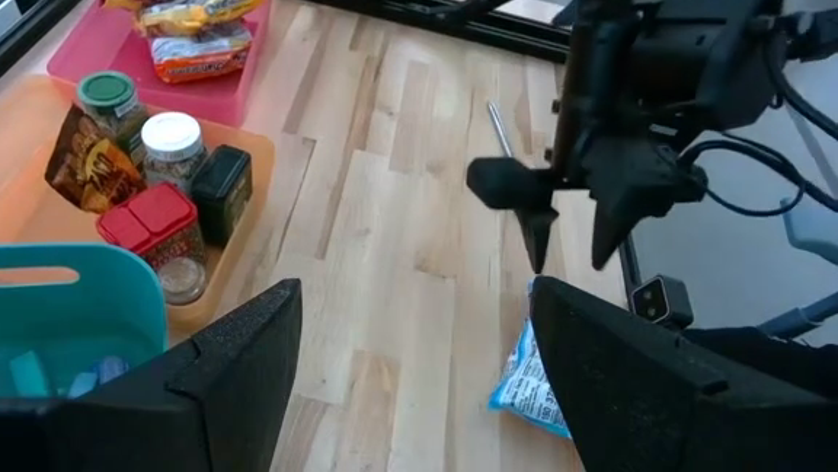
Depth to the red-lidded tin located at (147, 225), please. Tell me briefly. -> The distance between the lens and the red-lidded tin located at (147, 225) is 35.7 cm.
Can you estimate how wide the white-capped jar located at (176, 153) actually is? Tell me briefly. -> The breadth of the white-capped jar located at (176, 153) is about 4.5 cm.
